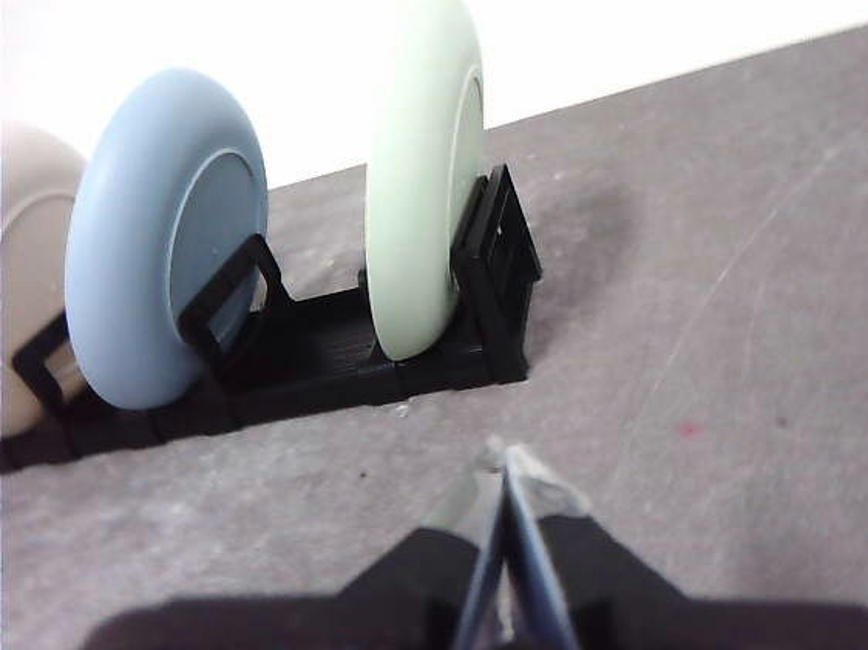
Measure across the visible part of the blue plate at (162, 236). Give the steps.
True size ~ 18.1 cm
Edges: (94, 390), (222, 87)
Apparent size = sqrt((222 - 94)**2 + (390 - 87)**2) = 329 px
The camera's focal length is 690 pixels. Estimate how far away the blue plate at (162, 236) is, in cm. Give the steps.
Distance from the camera = focal length * true size / apparent size = 690 * 18.1 / 329 = 38.0 cm
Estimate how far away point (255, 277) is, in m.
0.470
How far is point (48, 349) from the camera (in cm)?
43.6
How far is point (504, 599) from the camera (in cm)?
12.6
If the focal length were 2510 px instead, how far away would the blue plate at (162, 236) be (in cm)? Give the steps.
Distance from the camera = focal length * true size / apparent size = 2510 * 18.1 / 329 = 138.1 cm
